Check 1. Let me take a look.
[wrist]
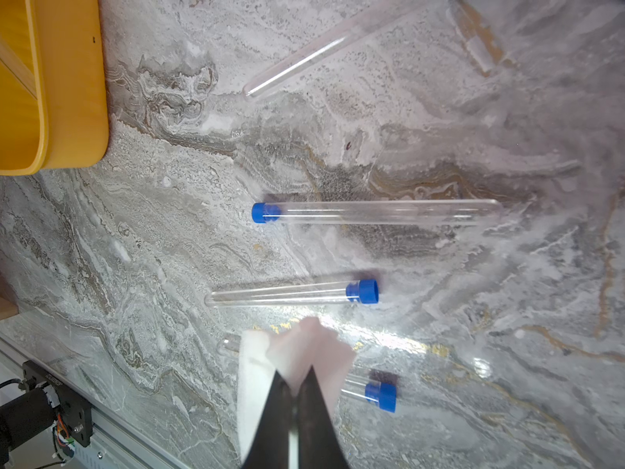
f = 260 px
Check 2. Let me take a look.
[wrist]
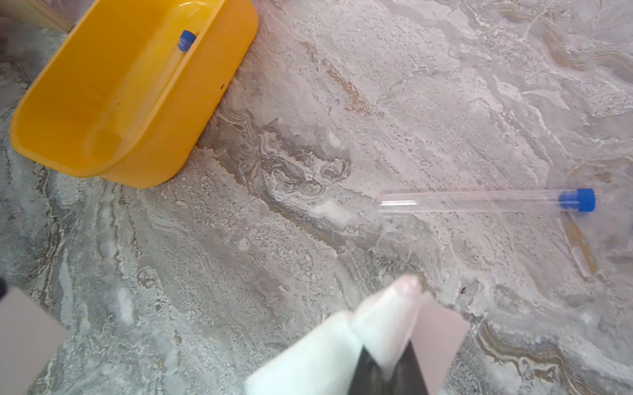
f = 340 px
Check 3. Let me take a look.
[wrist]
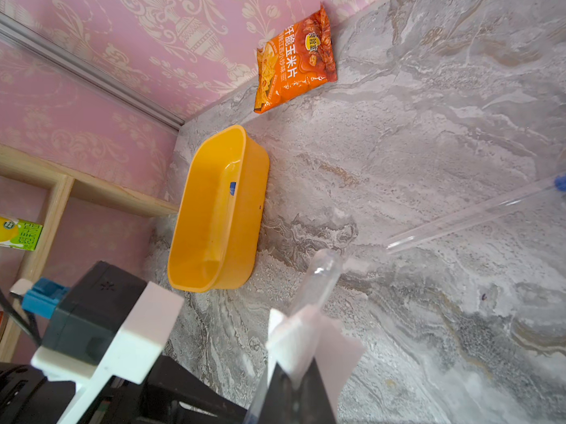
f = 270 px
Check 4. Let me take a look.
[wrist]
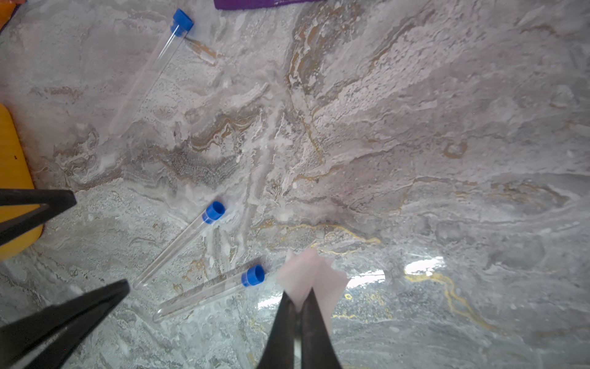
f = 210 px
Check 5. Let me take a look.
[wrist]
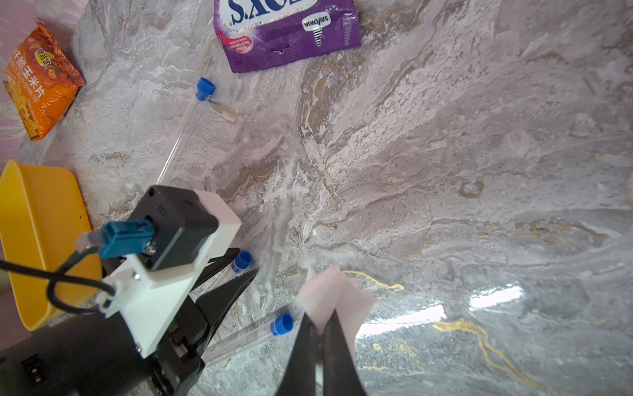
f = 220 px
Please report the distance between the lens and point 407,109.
About 166 millimeters.

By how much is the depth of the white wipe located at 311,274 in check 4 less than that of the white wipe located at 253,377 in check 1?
23 millimeters.

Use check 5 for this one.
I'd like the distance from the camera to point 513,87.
About 140 millimeters.

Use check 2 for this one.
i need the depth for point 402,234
About 266 millimeters.

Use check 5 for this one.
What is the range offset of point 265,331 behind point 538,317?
About 95 millimeters.

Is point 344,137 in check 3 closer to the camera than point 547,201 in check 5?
No.

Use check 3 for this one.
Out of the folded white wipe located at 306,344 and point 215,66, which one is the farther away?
Point 215,66.

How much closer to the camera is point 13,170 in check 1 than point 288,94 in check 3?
196 millimeters.

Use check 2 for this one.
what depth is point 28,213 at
About 428 millimeters.

